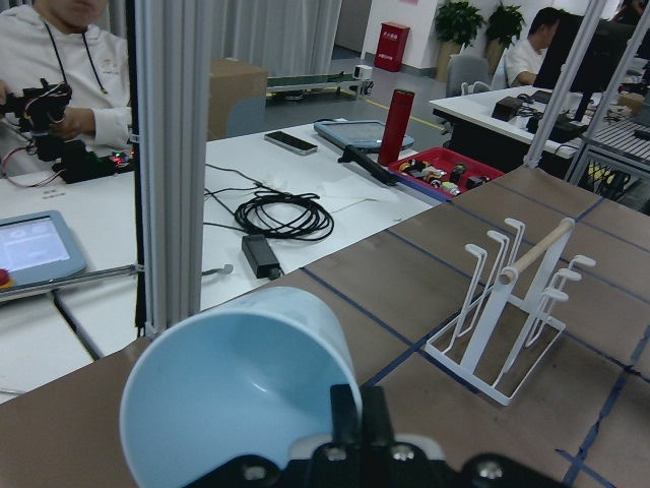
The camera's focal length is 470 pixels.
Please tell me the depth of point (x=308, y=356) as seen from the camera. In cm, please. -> Roughly 21.7 cm.
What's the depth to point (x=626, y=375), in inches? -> 27.7 in or so.
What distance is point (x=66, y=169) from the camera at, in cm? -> Depth: 106.3 cm.
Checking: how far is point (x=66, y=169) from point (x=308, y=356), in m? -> Straight line: 1.050 m.
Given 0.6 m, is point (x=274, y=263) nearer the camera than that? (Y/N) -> N
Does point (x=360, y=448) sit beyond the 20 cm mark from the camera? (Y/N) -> N
